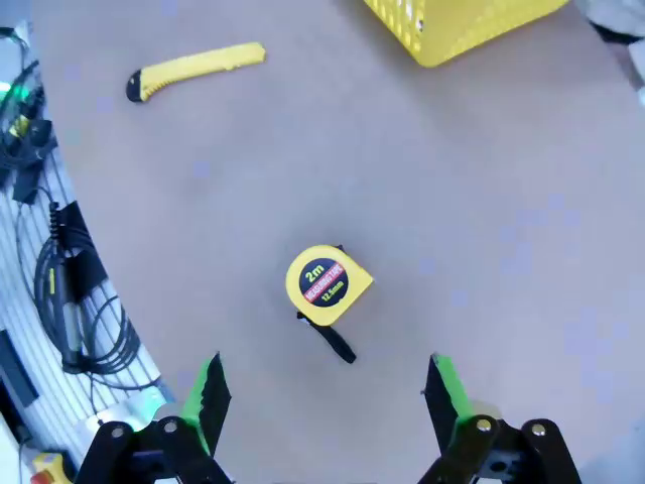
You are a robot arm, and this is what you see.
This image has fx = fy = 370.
Input: How far apart, point to point, are the basket located at (458, 25) and point (507, 18)?
Output: Close to 7.9 cm.
Input: Let me know whether the tape measure located at (325, 286) is farther from the camera than 69 cm. True or false?
Output: false
Input: The basket located at (458, 25) and point (205, 264): which one is nearer to the camera?
Output: The basket located at (458, 25) sits closer.
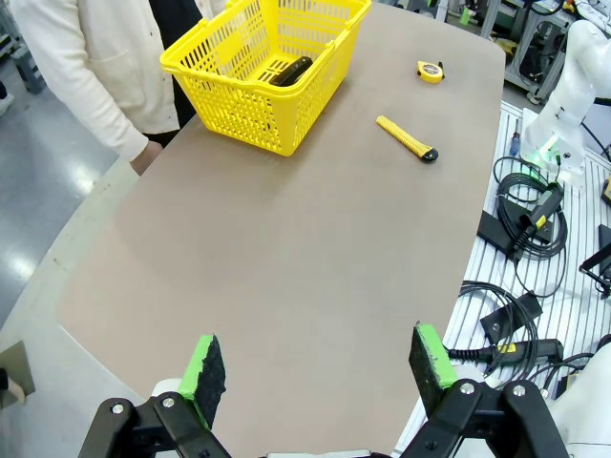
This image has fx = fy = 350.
Input: How far apart, point to point, are point (464, 354) and point (597, 322)?
Output: Close to 40.3 cm.
Input: Let me know whether point (10, 180) is farther from the camera than 400 cm. True or false?
Output: false
Input: Point (597, 322) and point (65, 386): which one is nearer to the camera?
Output: Point (597, 322) sits closer.
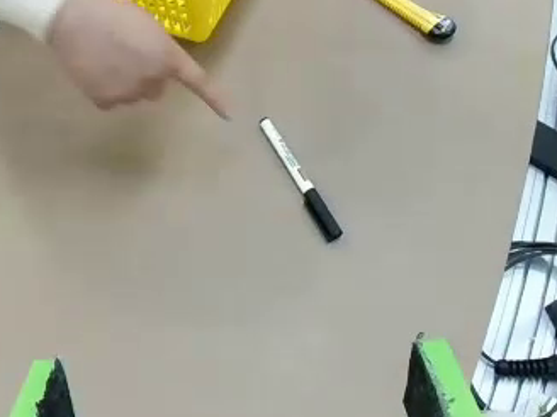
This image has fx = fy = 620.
Input: How far apart, point to point, are point (140, 348) and the marker located at (299, 178)?
Output: Close to 20.6 cm.
Input: Let me know whether the marker located at (299, 178) is farther from the camera than 90 cm. True or false?
Output: false
Input: Point (435, 399) and point (545, 216): which one is nearer to the camera?
Output: Point (435, 399) sits closer.
